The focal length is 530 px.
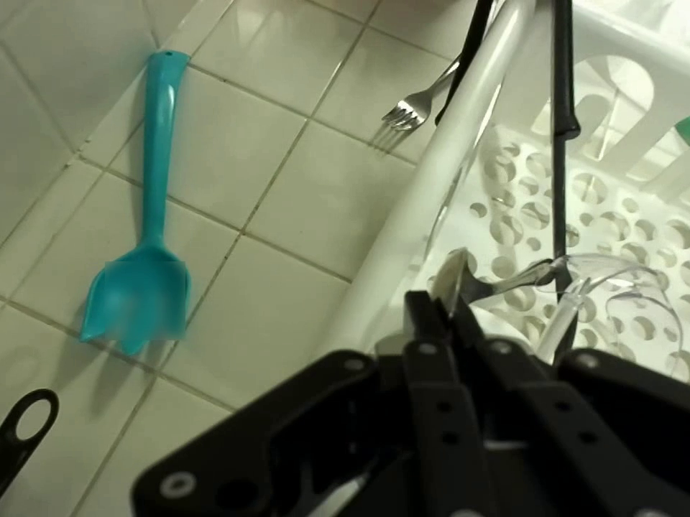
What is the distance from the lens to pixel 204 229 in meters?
0.374

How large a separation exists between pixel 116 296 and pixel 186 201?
0.086 metres

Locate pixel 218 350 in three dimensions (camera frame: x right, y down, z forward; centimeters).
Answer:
(-8.2, 6.0, 34.3)

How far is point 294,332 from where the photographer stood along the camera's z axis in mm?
352

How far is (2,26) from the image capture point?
284 mm

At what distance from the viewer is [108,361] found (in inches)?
13.16

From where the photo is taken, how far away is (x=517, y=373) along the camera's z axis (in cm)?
11.6

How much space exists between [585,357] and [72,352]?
1.032ft

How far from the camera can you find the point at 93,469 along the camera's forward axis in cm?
31.0

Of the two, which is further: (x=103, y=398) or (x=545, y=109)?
(x=545, y=109)

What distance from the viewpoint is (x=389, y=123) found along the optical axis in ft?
1.385

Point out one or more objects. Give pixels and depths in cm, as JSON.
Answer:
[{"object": "dishrack", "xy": [468, 128], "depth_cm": 29.6}, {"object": "spoon", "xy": [453, 278], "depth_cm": 16.9}, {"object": "turquoise scoop", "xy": [154, 215], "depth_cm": 36.3}, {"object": "fork", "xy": [412, 108], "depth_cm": 42.6}]

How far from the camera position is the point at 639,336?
1.199 ft

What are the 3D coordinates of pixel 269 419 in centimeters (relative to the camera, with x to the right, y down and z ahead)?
(-1.4, 3.1, 10.0)

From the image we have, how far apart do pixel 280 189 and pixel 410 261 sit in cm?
15.9

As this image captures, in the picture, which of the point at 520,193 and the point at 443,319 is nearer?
the point at 443,319

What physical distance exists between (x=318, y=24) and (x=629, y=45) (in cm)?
24.8
